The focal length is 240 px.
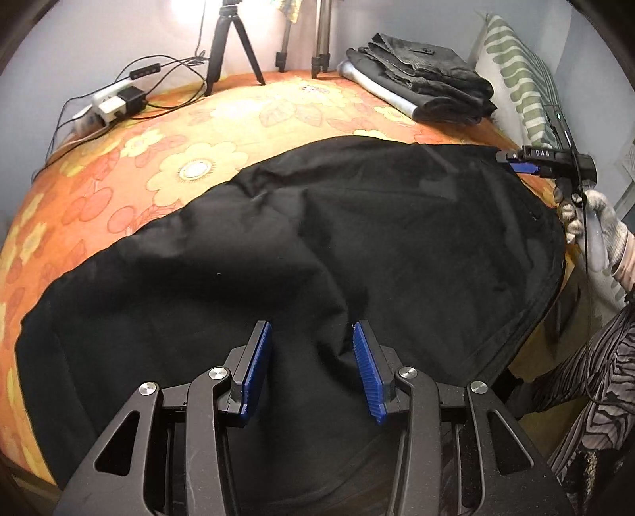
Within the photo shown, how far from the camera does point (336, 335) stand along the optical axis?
0.127 m

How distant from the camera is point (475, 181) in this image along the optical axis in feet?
0.795

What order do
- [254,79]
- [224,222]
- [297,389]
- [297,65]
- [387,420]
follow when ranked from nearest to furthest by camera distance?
[387,420] < [297,389] < [224,222] < [254,79] < [297,65]

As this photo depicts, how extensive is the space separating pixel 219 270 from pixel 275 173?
103 millimetres

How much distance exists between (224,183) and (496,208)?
0.961 feet

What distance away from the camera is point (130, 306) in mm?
120

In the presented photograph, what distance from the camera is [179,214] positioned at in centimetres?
16.5

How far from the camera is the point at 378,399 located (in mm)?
69

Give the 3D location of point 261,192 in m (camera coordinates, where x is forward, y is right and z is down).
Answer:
(0.184, -0.041, -0.056)

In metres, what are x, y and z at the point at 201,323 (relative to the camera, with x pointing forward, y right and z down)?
(0.125, -0.063, 0.033)

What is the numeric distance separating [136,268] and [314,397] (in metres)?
0.130

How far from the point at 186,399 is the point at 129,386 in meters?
0.071

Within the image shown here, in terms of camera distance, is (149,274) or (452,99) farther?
(452,99)

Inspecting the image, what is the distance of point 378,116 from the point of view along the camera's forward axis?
1.067 ft

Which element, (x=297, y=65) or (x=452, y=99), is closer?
(x=452, y=99)

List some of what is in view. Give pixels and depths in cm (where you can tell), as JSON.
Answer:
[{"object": "orange flowered bedspread", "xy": [131, 167], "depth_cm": 21.5}, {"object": "striped pillow", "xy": [515, 76]}]

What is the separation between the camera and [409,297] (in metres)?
0.150

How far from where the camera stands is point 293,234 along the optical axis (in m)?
0.153
